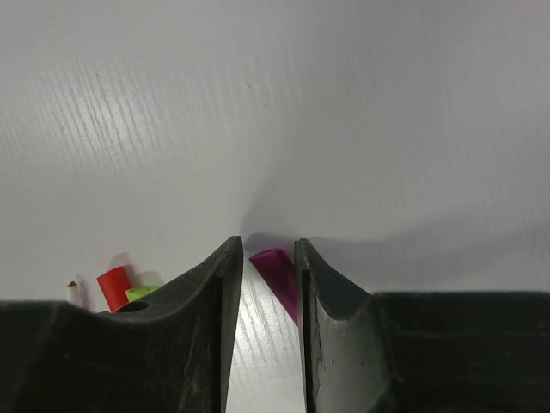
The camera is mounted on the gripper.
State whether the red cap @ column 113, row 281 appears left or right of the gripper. left
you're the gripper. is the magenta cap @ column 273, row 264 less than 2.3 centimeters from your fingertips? yes
